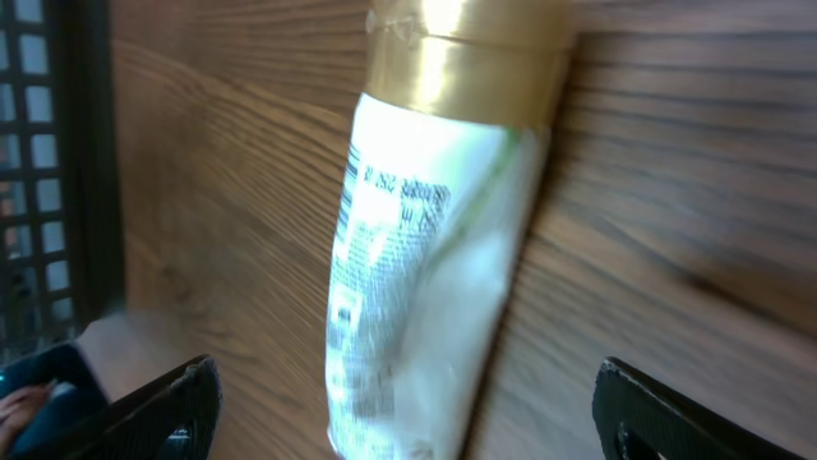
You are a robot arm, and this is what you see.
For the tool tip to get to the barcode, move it 1.5 cm left, 3.6 cm up and 3.6 cm forward.
